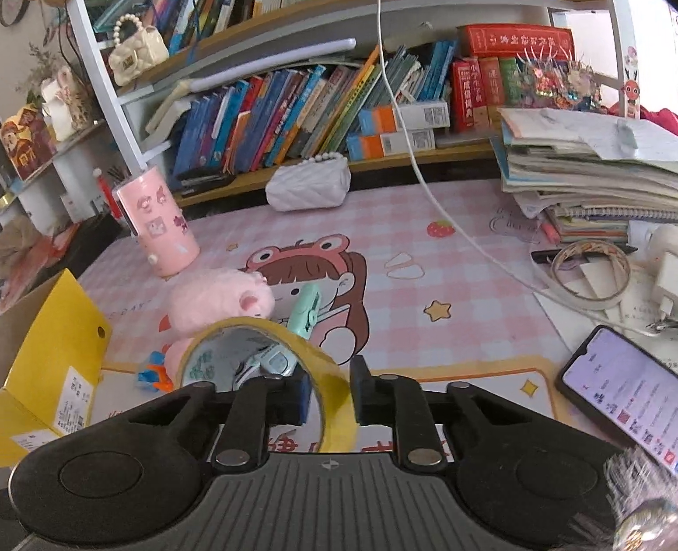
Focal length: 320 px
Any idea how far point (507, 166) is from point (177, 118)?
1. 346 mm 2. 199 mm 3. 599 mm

3

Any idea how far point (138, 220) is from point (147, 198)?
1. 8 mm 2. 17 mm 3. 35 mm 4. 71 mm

3

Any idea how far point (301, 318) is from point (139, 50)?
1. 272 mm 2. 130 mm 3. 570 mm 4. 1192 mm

3

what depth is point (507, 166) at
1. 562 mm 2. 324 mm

2

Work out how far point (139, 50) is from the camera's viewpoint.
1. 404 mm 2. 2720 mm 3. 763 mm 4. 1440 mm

1

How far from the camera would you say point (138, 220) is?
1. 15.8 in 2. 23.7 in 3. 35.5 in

1

